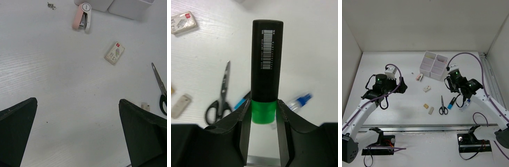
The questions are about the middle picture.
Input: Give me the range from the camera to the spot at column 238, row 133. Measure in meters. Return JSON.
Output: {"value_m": 0.072}
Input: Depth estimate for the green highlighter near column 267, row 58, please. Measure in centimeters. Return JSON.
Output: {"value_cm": 10.6}
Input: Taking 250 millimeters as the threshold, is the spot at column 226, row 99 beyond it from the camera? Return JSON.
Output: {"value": true}
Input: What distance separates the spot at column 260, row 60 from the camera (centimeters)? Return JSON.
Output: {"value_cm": 10.7}
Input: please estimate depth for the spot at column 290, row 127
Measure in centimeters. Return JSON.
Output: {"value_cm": 7.1}
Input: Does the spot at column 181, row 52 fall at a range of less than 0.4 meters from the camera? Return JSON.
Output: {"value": true}
